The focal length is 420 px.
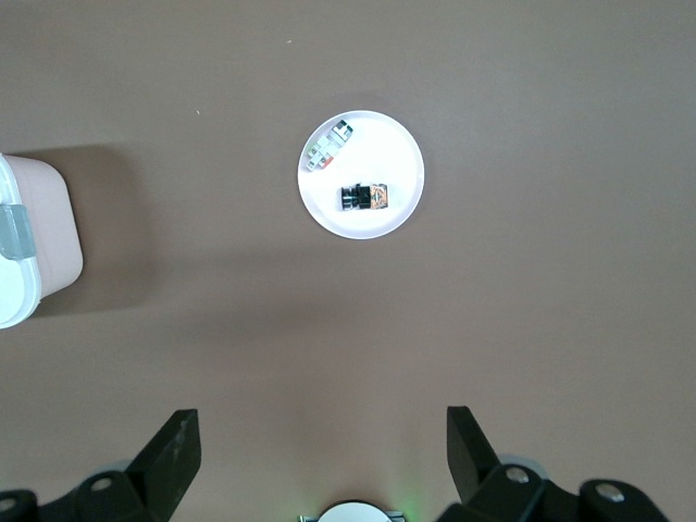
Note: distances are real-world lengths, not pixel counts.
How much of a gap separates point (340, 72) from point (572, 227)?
418 millimetres

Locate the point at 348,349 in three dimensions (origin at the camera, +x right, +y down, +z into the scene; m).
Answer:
(-0.003, 0.141, 0.683)

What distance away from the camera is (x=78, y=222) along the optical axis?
651mm

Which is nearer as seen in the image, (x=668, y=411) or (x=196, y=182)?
(x=196, y=182)

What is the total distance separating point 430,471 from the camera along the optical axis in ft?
2.37

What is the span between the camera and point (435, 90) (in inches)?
23.83

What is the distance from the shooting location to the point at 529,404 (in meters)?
0.69

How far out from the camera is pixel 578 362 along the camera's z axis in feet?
2.23

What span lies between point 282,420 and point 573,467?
0.51 m

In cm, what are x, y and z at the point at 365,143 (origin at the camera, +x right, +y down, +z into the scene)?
(2.3, -17.6, 61.8)

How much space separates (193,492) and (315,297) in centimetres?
42.3

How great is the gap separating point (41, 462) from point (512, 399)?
821 millimetres

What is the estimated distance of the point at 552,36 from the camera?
1.929ft

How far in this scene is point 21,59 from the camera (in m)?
0.61

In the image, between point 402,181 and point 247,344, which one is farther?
point 247,344

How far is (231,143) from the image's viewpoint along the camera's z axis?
0.62 meters

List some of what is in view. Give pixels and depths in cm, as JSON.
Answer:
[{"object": "pink plate", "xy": [393, 158], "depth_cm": 62.1}, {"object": "white box", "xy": [33, 227], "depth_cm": 53.2}, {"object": "orange switch", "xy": [363, 196], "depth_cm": 63.0}]

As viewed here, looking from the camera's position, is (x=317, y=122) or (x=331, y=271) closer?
(x=317, y=122)
